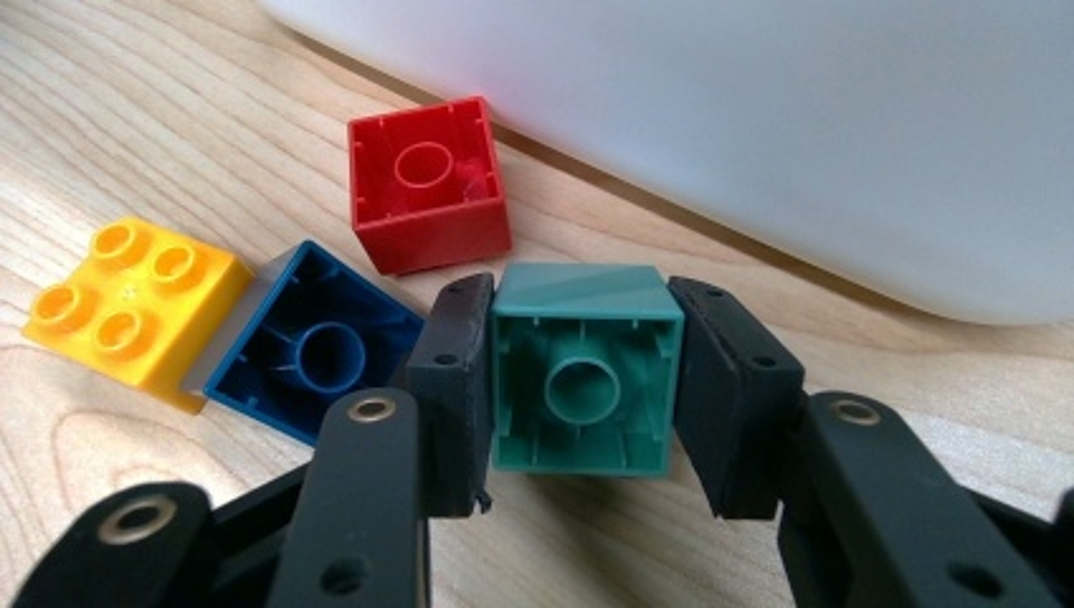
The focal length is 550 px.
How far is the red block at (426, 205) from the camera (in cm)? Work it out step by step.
True size ≈ 3.5 cm
Edges: (409, 112), (438, 264)
Size in the image = sqrt((438 - 409)^2 + (264 - 112)^2) = 155 px
Depth = focal length * true size / size in the image = 550 * 3.5 / 155 = 12.4 cm
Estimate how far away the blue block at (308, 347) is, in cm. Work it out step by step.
True size ≈ 3.1 cm
Edges: (257, 420), (359, 275)
Size in the image = sqrt((359 - 257)^2 + (420 - 275)^2) = 177 px
Depth = focal length * true size / size in the image = 550 * 3.1 / 177 = 9.6 cm
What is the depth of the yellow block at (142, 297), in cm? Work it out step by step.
True size ≈ 3.1 cm
Edges: (109, 373), (172, 232)
Size in the image = sqrt((172 - 109)^2 + (373 - 232)^2) = 154 px
Depth = focal length * true size / size in the image = 550 * 3.1 / 154 = 11.1 cm
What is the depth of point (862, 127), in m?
0.083
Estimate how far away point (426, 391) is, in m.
0.071
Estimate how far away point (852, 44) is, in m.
0.074
